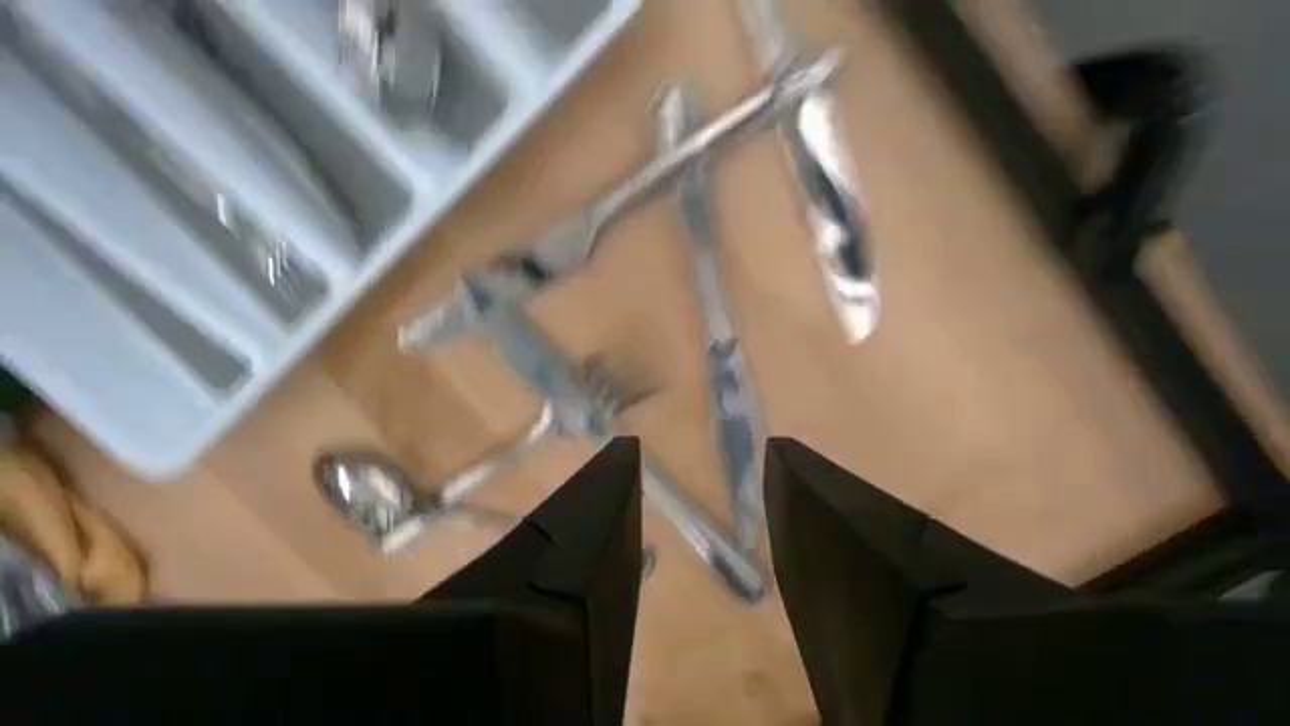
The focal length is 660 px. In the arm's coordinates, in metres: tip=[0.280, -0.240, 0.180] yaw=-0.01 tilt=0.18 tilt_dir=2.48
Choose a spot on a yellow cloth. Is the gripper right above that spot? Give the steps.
Yellow cloth: at (51, 523)
Spot straight below the gripper: (723, 297)
Offset right in the picture: about -0.350 m
Offset up in the picture: about -0.127 m
Picture right, in the arm's axes = (cos(yaw), sin(yaw)) = (cos(-0.01), sin(-0.01)) = (1.000, -0.010)
Picture up, in the arm's axes = (-sin(yaw), cos(yaw)) = (0.010, 1.000)
Move = offset right * picture right + offset up * picture up = -0.350 * (1.000, -0.010) + (-0.127) * (0.010, 1.000) = (-0.351, -0.123) m
Goal = tip + move = (0.280, -0.240) + (-0.351, -0.123) = (-0.071, -0.363) m
Distance to move = sqrt((-0.351)^2 + (-0.123)^2) = 0.372 m
Lined up (within 0.02 m)? 0.372 >= 0.02, so no
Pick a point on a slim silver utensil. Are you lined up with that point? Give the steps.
Slim silver utensil: at (517, 275)
Spot straight below the gripper: (723, 297)
Offset right in the picture: about -0.093 m
Offset up in the picture: about 0.008 m
Picture right, in the arm's axes = (cos(yaw), sin(yaw)) = (cos(-0.01), sin(-0.01)) = (1.000, -0.010)
Picture up, in the arm's axes = (-sin(yaw), cos(yaw)) = (0.010, 1.000)
Move = offset right * picture right + offset up * picture up = -0.093 * (1.000, -0.010) + 0.008 * (0.010, 1.000) = (-0.093, 0.009) m
Goal = tip + move = (0.280, -0.240) + (-0.093, 0.009) = (0.187, -0.231) m
Distance to move = sqrt((-0.093)^2 + 0.009^2) = 0.093 m
Lined up (within 0.02 m)? 0.093 >= 0.02, so no
